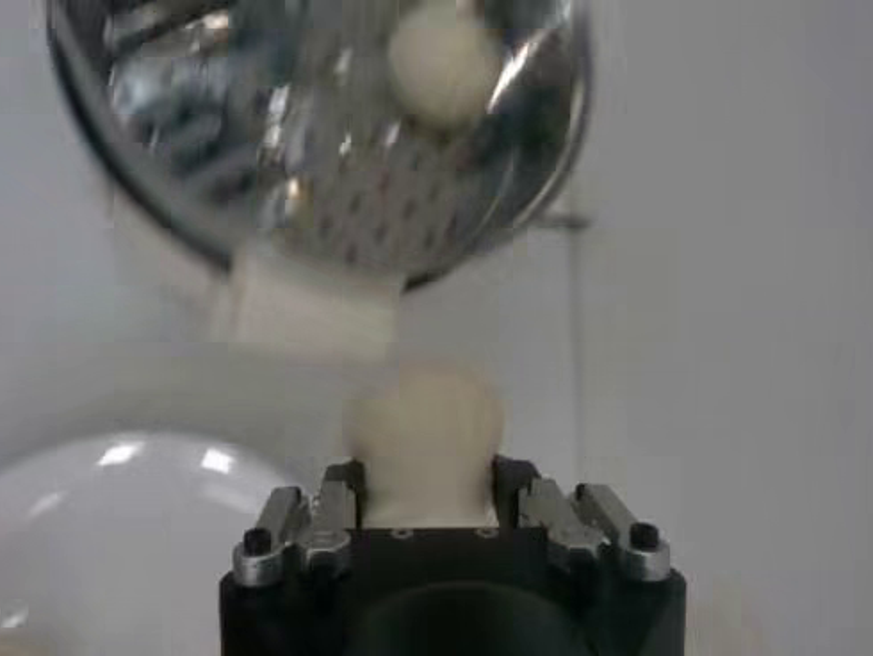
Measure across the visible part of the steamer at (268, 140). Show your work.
Physical size ≈ 26.0 cm
Edge pixels: (91, 140), (579, 140)
Size in the image = 579 − 91 = 488 px
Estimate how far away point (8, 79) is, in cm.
42.0
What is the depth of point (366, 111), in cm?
36.7
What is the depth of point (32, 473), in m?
0.388
